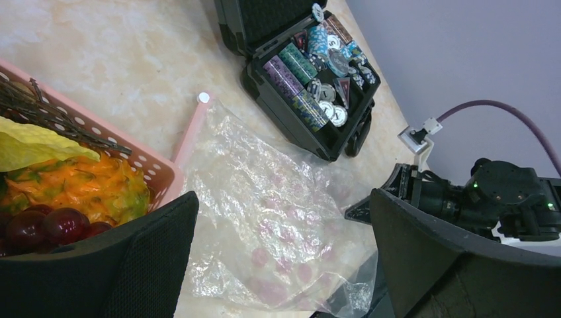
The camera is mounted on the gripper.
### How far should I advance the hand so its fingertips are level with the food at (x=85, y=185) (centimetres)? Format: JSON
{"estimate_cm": 3.8}

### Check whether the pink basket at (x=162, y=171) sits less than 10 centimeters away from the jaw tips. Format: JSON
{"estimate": false}

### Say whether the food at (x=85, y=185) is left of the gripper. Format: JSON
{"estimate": true}

